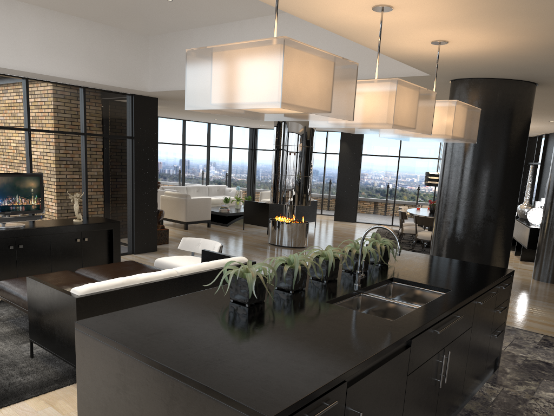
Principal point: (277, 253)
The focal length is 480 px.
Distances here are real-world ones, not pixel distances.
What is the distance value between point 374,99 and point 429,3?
0.64m

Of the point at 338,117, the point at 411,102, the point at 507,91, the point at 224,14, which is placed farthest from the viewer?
the point at 224,14

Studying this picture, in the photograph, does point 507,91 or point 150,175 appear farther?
point 150,175

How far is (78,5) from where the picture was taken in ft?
20.4

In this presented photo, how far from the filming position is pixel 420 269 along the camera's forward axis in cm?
370

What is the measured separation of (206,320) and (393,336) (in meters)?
0.89

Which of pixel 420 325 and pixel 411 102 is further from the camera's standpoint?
pixel 411 102

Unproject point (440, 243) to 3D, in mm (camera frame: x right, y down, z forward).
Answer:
(1780, -112, 5194)

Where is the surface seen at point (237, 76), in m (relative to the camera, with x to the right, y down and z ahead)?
(-0.16, -0.71, 1.90)

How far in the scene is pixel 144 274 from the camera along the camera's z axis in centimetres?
413

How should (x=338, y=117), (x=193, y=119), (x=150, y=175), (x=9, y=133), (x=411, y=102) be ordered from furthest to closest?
(x=193, y=119) → (x=150, y=175) → (x=9, y=133) → (x=411, y=102) → (x=338, y=117)

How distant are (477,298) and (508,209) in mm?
2338

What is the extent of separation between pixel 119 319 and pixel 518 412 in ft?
9.03

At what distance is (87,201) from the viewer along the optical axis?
7696 millimetres

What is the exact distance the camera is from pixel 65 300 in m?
3.66

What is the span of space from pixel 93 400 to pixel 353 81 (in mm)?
1864

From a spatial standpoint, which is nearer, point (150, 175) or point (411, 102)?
point (411, 102)

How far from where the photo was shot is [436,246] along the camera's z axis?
5246 millimetres

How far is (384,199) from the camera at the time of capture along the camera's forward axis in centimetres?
1426

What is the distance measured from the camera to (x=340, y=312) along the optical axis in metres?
2.55

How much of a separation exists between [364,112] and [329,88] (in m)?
0.66

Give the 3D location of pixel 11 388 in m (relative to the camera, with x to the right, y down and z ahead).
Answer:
(-2.03, 1.03, 3.65)

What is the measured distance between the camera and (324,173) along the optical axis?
51.8 feet
